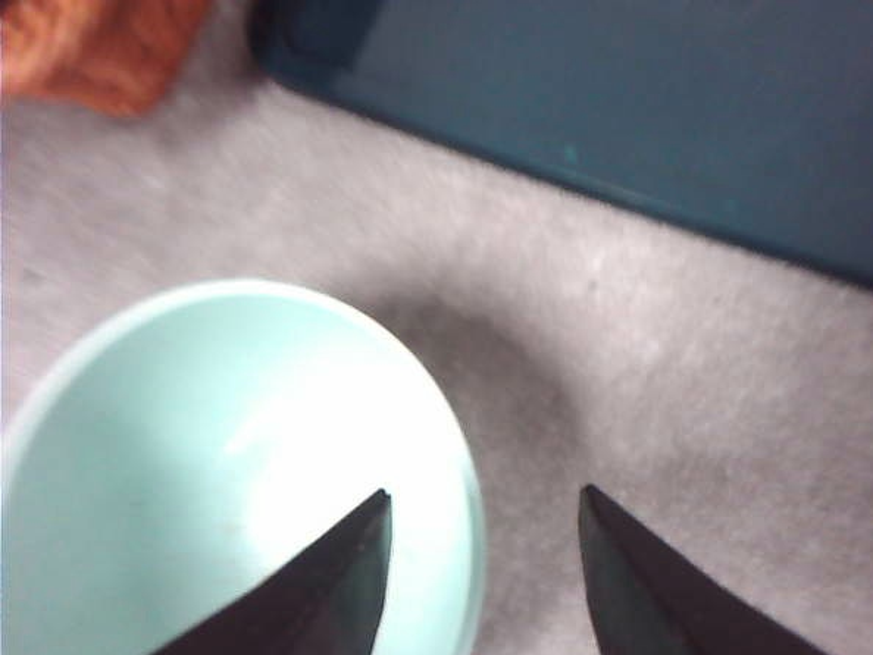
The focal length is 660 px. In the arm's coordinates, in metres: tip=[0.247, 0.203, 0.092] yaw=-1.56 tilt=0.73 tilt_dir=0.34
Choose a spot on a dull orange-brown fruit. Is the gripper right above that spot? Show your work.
Dull orange-brown fruit: at (106, 55)
Going straight down, the gripper lands at: (547, 528)
Gap right in the image ≈ -0.124 m
Gap up in the image ≈ 0.136 m
Image right, in the arm's axes = (cos(yaw), sin(yaw)) = (cos(-1.56), sin(-1.56)) = (0.011, -1.000)
Image up, in the arm's axes = (-sin(yaw), cos(yaw)) = (1.000, 0.011)
Move = gap right × image right + gap up × image up = -0.124 × (0.011, -1.000) + 0.136 × (1.000, 0.011) = (0.135, 0.125) m
Goal = tip + move = (0.247, 0.203) + (0.135, 0.125) = (0.382, 0.328) m
Distance to move = √(0.135² + 0.125²) = 0.184 m
Lined up (within 0.02 m)? 0.184 ≥ 0.02, so no
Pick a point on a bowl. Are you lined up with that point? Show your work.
Bowl: at (230, 414)
Going straight down, the gripper lands at: (547, 528)
Gap right in the image ≈ -0.093 m
Gap up in the image ≈ 0.032 m
Image right, in the arm's axes = (cos(yaw), sin(yaw)) = (cos(-1.56), sin(-1.56)) = (0.011, -1.000)
Image up, in the arm's axes = (-sin(yaw), cos(yaw)) = (1.000, 0.011)
Move = gap right × image right + gap up × image up = -0.093 × (0.011, -1.000) + 0.032 × (1.000, 0.011) = (0.031, 0.093) m
Goal = tip + move = (0.247, 0.203) + (0.031, 0.093) = (0.278, 0.296) m
Distance to move = √(0.031² + 0.093²) = 0.098 m
Lined up (within 0.02 m)? 0.098 ≥ 0.02, so no
